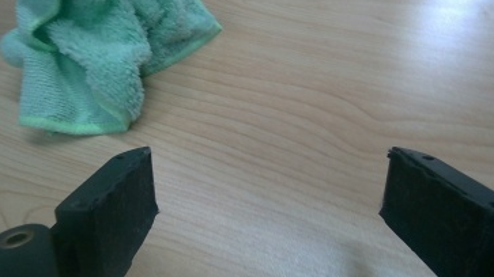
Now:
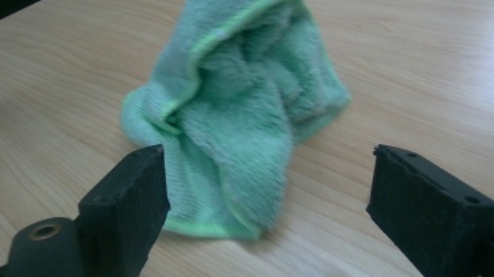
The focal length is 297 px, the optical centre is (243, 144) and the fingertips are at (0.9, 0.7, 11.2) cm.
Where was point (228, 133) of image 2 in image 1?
[93, 45]
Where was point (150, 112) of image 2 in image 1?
[21, 32]
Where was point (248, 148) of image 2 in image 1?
[110, 56]
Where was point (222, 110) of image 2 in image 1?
[87, 29]
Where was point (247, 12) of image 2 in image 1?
out of view
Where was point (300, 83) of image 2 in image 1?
[161, 6]
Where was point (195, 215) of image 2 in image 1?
[73, 117]
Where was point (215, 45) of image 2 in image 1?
out of view
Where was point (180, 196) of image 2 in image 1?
[56, 99]
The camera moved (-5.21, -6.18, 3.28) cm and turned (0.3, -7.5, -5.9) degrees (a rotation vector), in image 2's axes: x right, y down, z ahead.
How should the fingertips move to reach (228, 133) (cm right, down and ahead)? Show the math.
Same point in image 1: (93, 45)
Lens distortion: small
Without the rotation = (93, 45) rotated by (-0.3, 7.5, 5.9) degrees = (149, 40)
Parallax in y = 40 - 133 = -93 px
Pixels from centre = 40 - 144 = -104 px
Depth = (focal length * move down - pixels from centre * move ahead) / parallax = (297 * (-6.18) - (-104) * 3.28) / (-93) = (-1835.46 - (-341.12)) / (-93) = -1494.34 / (-93) = 16.1 cm
Right of the camera = (x - centre x) * depth / focal length = (228 - 243) * 16.1 / 297 = -0.8 cm
Down from the camera = (y - centre y) * depth / focal length = (133 - 144) * 16.1 / 297 = -0.6 cm
Offset = (right, down, depth) - fingertips = (-0.8, -0.6, 16.1) - (0.9, 0.7, 11.2) = (-1.7, -1.3, 4.9) cm
Would closing now pinch that exact spot? no
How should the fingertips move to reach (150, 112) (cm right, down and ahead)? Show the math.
Same point in image 1: (21, 32)
Lens distortion: small
Without the rotation = (21, 32) rotated by (-0.3, 7.5, 5.9) degrees = (88, 24)
Parallax in y = 24 - 112 = -88 px
Pixels from centre = 24 - 144 = -120 px
Depth = (focal length * move down - pixels from centre * move ahead) / parallax = (297 * (-6.18) - (-120) * 3.28) / (-88) = (-1835.46 - (-393.6)) / (-88) = -1441.86 / (-88) = 16.4 cm
Right of the camera = (x - centre x) * depth / focal length = (150 - 243) * 16.4 / 297 = -5.1 cm
Down from the camera = (y - centre y) * depth / focal length = (112 - 144) * 16.4 / 297 = -1.8 cm
Offset = (right, down, depth) - fingertips = (-5.1, -1.8, 16.4) - (0.9, 0.7, 11.2) = (-6.0, -2.5, 5.2) cm
Would closing now pinch that exact spot? no
